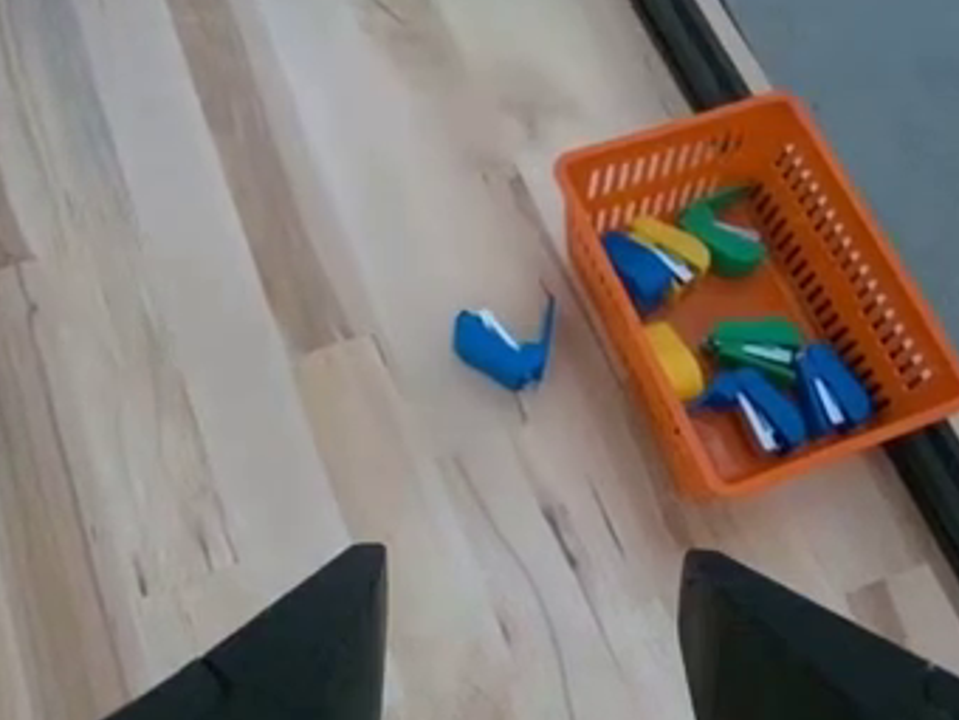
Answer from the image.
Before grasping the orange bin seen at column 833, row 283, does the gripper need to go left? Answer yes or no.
no
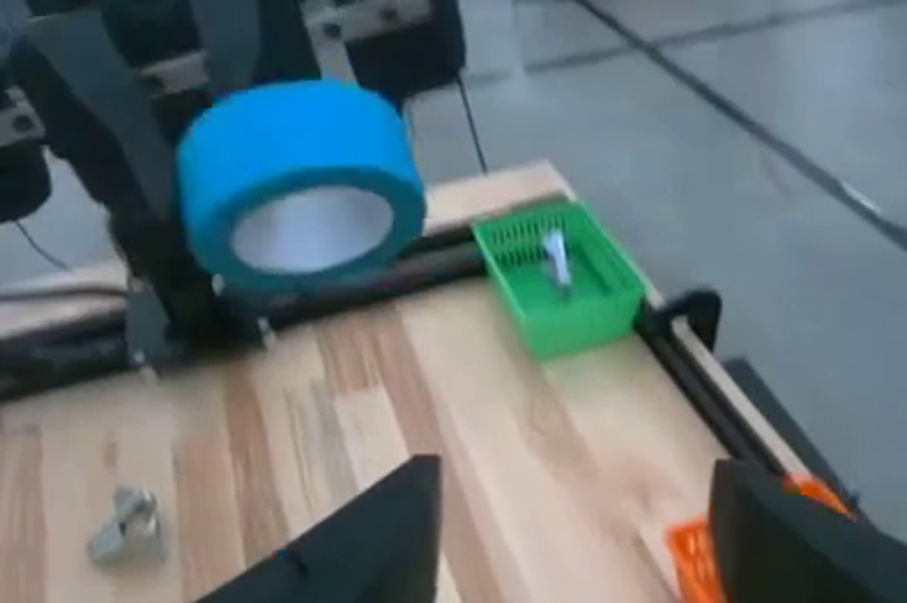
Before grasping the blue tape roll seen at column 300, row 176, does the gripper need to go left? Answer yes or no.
yes
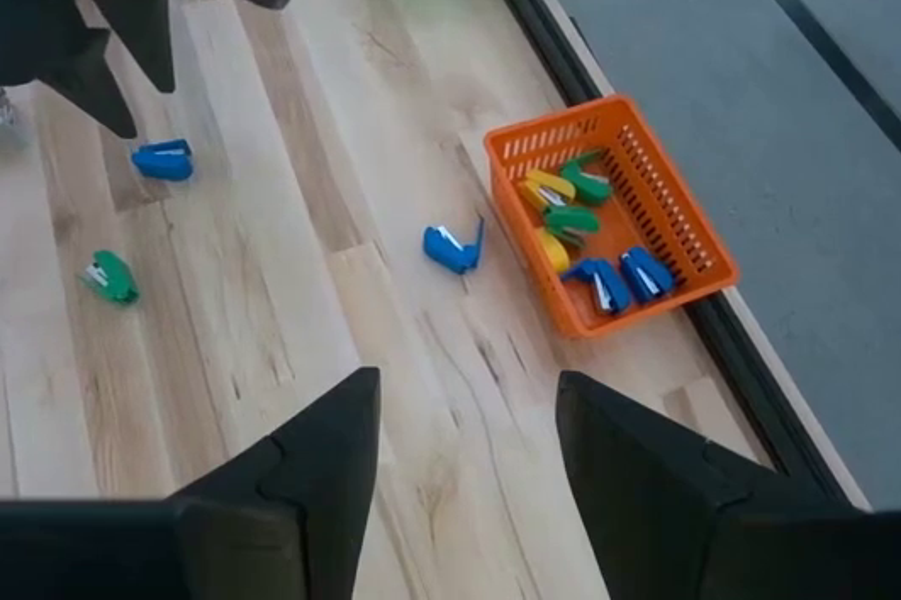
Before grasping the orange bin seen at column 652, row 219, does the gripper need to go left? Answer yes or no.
no
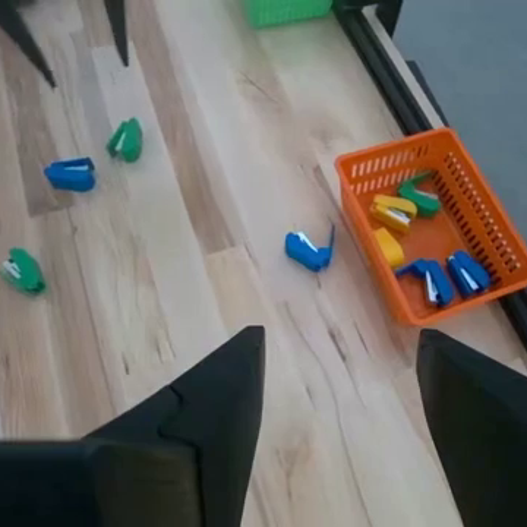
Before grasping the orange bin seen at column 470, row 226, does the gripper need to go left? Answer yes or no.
no
